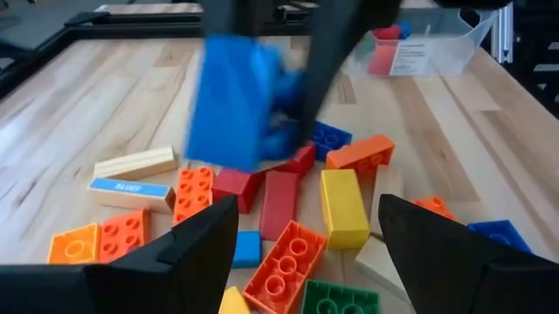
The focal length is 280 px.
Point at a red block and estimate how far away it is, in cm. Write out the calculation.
Location: (282, 181)
Edge pixels: (263, 204), (296, 208)
Size in the image = √((296 − 263)² + (208 − 204)²) = 33 px
Real size ≈ 2.8 cm
Depth = focal length × real size ÷ size in the image = 280 × 2.8 ÷ 33 = 23.8 cm
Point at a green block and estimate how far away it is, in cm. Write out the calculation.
Location: (330, 299)
Edge pixels: (304, 296), (378, 296)
Size in the image = 378 − 304 = 74 px
Real size ≈ 4.8 cm
Depth = focal length × real size ÷ size in the image = 280 × 4.8 ÷ 74 = 18.2 cm
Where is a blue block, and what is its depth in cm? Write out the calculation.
Location: (330, 138)
Edge pixels: (322, 161), (334, 127)
Size in the image = √((334 − 322)² + (161 − 127)²) = 36 px
Real size ≈ 3.8 cm
Depth = focal length × real size ÷ size in the image = 280 × 3.8 ÷ 36 = 29.6 cm
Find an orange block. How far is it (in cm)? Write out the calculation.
Location: (74, 244)
Edge pixels: (51, 243), (99, 243)
Size in the image = 99 − 51 = 48 px
Real size ≈ 3.8 cm
Depth = focal length × real size ÷ size in the image = 280 × 3.8 ÷ 48 = 22.2 cm
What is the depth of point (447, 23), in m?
0.467
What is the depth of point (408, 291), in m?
0.087
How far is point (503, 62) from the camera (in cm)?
42.7
